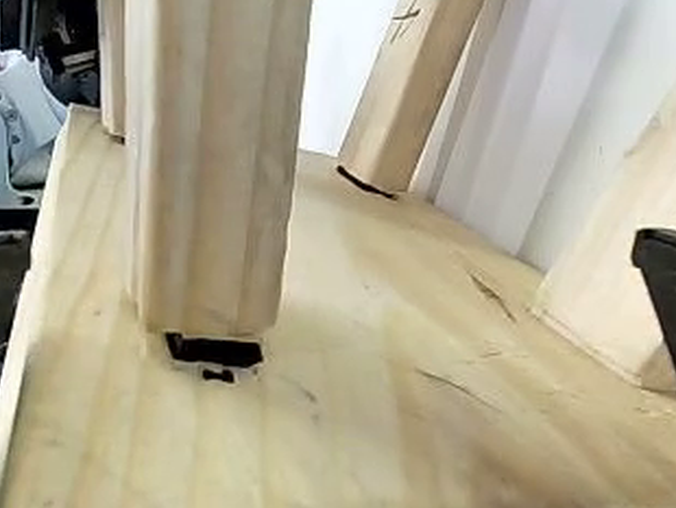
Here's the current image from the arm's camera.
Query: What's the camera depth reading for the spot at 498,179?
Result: Estimated at 221 millimeters.
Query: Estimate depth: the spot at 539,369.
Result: Depth: 128 millimeters.
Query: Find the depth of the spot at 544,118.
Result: That's 204 millimeters.
